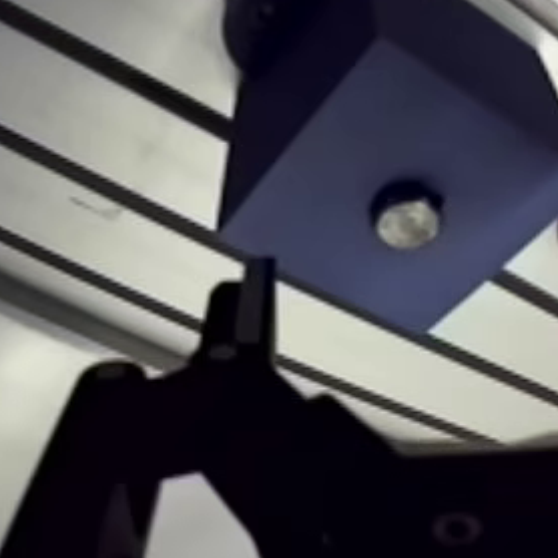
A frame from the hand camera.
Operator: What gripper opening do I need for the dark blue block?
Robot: 9.9 cm
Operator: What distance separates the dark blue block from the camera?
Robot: 17.9 cm
